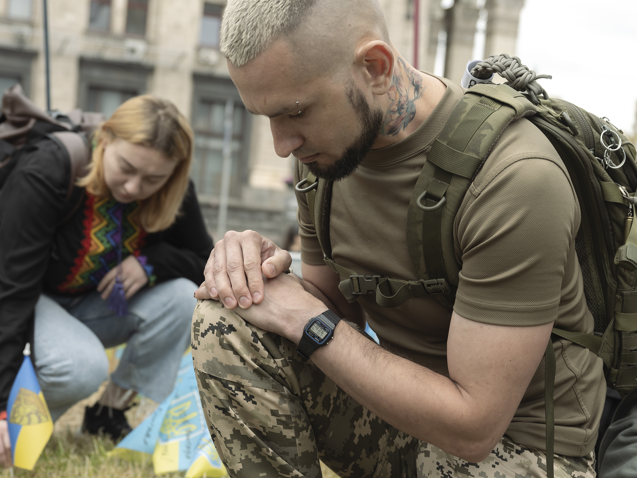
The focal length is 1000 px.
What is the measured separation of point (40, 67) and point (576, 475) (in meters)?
30.7

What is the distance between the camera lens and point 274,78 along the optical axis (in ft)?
6.29

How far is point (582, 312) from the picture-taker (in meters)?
2.09

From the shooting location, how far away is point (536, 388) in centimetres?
211

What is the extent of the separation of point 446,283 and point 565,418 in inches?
16.4

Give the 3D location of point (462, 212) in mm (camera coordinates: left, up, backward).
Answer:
(-280, 51, -1932)

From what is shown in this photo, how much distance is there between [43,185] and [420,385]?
2.23 m

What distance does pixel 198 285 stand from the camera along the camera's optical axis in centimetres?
436

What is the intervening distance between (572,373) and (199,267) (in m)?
2.42

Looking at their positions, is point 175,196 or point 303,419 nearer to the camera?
point 303,419

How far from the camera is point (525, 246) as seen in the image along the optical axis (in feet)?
6.04

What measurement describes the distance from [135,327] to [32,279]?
596 mm

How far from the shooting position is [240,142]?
108ft

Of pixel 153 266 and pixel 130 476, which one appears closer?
pixel 130 476

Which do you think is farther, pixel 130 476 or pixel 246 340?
pixel 130 476

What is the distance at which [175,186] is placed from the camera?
3921 mm

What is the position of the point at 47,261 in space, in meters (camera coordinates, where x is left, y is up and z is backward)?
(1.03, -0.09, -3.86)

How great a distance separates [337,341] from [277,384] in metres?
0.23

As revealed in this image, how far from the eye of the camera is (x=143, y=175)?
147 inches

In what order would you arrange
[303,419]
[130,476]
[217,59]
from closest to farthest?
[303,419] < [130,476] < [217,59]

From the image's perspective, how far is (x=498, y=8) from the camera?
1424 inches

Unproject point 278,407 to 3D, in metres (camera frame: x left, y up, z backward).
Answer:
(0.09, -0.37, -2.17)

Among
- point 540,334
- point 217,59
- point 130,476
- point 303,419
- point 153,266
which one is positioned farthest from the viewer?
point 217,59
